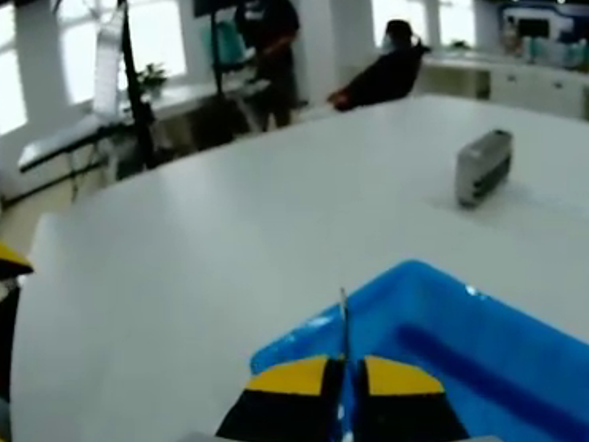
Q: What's the distance from my viewpoint to the blue container at [497, 383]? Use centimeters.
A: About 16 cm.
Q: How far off is the blue container at [497, 383] from point [578, 229]? Use centimeters.
A: About 23 cm.
Q: Is it point [208, 121] or point [157, 325] that's farther from the camera?
A: Point [208, 121].
Q: i need the depth for point [140, 139]
Use centimeters.
A: About 78 cm.
